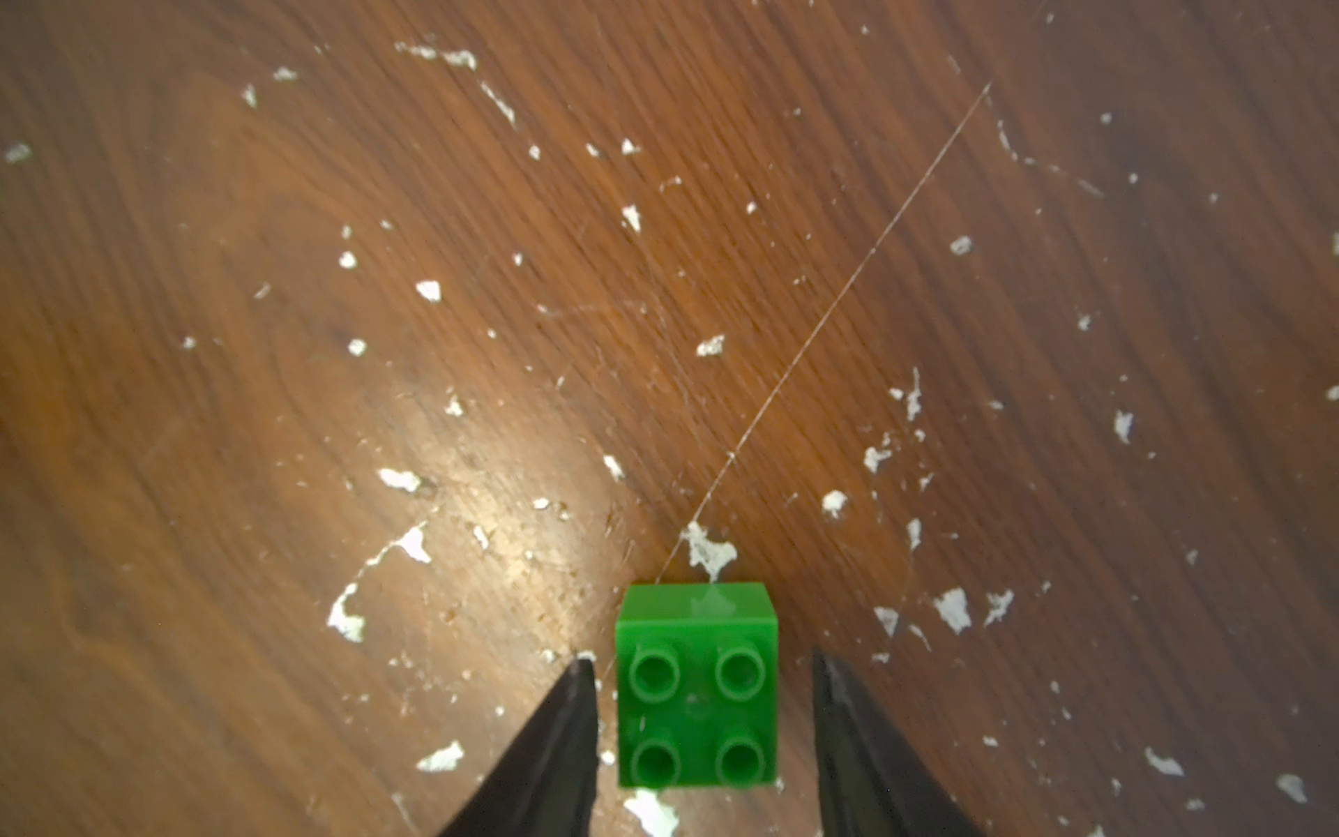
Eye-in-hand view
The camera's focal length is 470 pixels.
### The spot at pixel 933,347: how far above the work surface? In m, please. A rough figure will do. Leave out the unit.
0.00

